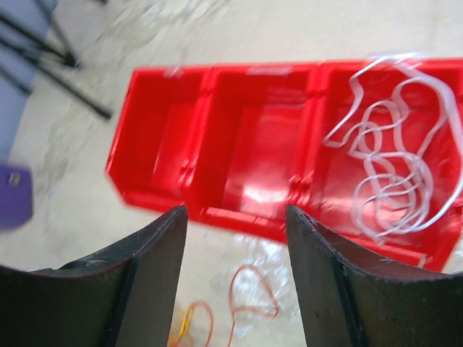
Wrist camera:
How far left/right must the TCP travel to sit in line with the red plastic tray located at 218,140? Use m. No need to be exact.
Left by 0.02 m

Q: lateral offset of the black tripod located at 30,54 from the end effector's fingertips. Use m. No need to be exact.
Left by 0.29 m

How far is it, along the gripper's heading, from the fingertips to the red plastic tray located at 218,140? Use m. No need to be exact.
Approximately 0.16 m

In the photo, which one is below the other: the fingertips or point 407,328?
Point 407,328

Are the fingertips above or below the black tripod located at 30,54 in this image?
Below

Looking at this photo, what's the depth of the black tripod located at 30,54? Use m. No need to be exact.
Approximately 0.40 m

